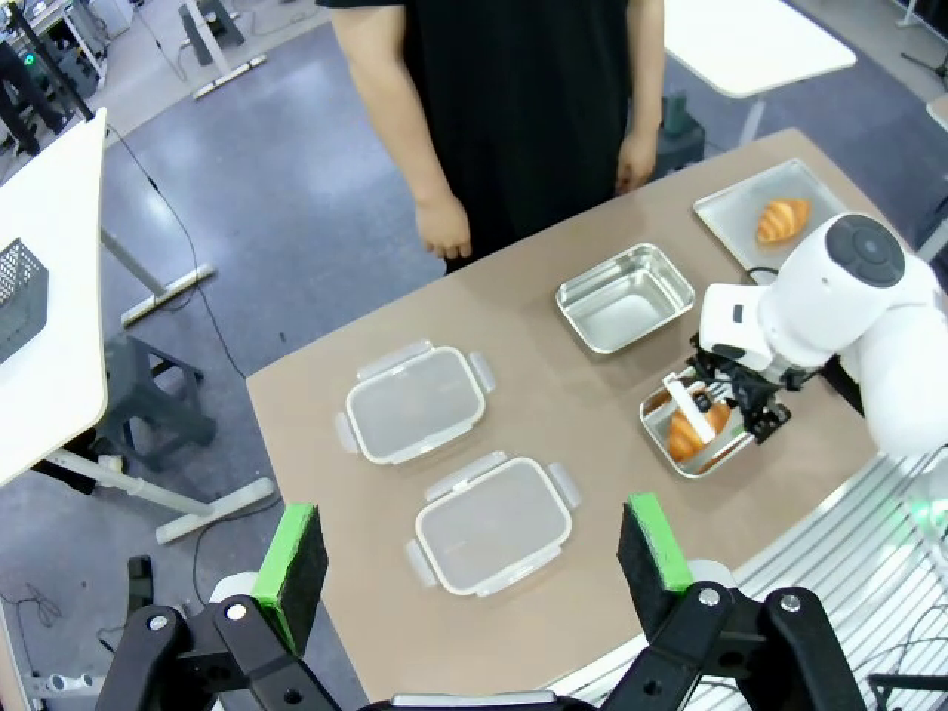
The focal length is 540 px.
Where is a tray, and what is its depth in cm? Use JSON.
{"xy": [637, 292], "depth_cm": 80.5}
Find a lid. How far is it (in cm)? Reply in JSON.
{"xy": [501, 525], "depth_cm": 68.3}
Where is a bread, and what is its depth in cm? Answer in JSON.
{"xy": [785, 218], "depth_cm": 78.3}
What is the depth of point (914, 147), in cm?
196.8
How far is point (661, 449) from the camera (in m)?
0.69
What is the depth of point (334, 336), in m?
0.82
